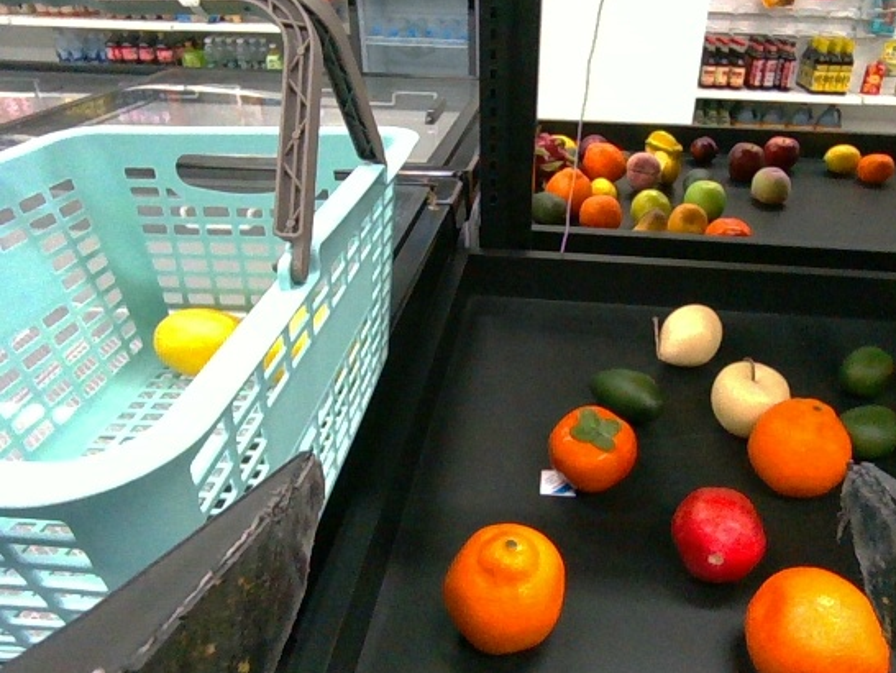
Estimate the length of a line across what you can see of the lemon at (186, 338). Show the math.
Real size ≈ 5.8 cm
Endpoints: (165, 365), (210, 309)
Size in pixels = √((210 − 165)² + (365 − 309)²) = 72 px
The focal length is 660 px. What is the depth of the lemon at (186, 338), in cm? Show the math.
Distance from the camera = focal length × real size / size in pixels = 660 × 5.8 / 72 = 53.2 cm
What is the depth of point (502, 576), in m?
0.471
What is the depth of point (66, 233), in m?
0.484
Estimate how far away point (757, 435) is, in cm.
66.7
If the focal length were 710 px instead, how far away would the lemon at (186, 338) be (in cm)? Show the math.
Distance from the camera = focal length × real size / size in pixels = 710 × 5.8 / 72 = 57.2 cm
